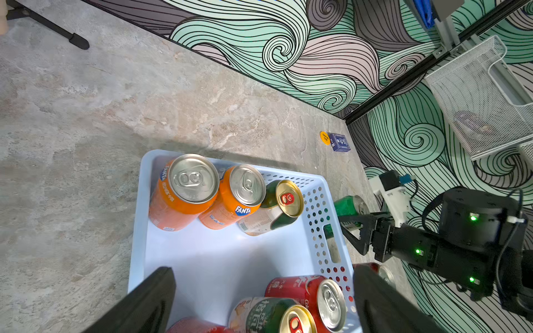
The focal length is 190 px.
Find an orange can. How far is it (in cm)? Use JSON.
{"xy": [243, 189], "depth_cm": 23.4}
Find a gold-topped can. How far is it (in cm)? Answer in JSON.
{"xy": [280, 209], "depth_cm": 25.8}
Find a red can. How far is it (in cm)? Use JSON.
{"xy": [315, 290], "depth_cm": 23.9}
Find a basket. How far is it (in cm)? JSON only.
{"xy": [224, 264], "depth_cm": 29.4}
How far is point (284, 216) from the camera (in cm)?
26.3
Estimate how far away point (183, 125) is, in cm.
35.2
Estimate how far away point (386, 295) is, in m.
0.073
